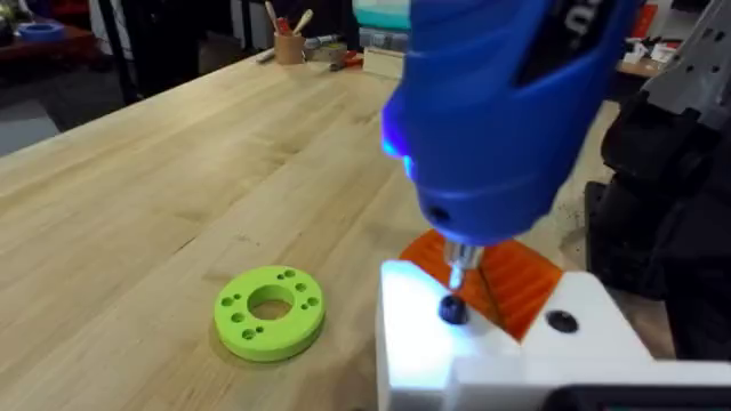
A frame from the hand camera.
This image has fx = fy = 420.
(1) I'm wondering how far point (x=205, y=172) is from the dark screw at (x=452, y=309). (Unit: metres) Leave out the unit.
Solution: 0.475
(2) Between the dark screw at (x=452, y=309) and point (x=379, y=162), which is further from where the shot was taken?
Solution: point (x=379, y=162)
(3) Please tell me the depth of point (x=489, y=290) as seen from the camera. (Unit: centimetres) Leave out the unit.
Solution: 12.4
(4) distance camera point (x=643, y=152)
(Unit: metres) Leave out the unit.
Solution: 0.362
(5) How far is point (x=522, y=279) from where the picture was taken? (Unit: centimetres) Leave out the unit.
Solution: 12.0
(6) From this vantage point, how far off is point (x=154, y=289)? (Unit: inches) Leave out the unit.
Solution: 14.3
